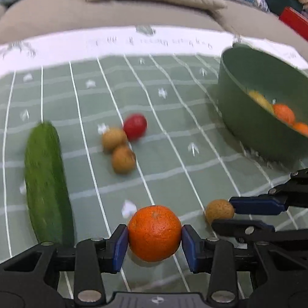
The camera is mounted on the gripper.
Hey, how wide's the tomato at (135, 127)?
1.1 inches
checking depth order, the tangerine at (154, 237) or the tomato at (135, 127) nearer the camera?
The tangerine
